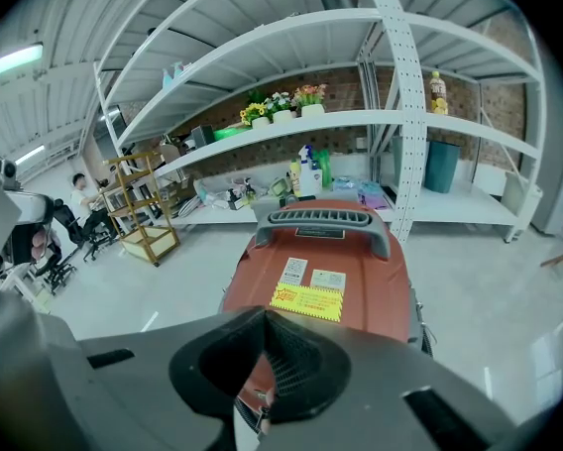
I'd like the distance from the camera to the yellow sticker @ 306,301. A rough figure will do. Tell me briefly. 12 cm from the camera.
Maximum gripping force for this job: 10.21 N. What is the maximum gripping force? 10.21 N
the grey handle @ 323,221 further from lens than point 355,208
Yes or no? no
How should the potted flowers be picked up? Gently, by the pot
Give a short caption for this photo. Gripper facing a red case near white shelves
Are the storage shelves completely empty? No
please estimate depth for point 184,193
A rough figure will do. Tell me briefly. 127 cm, roughly.
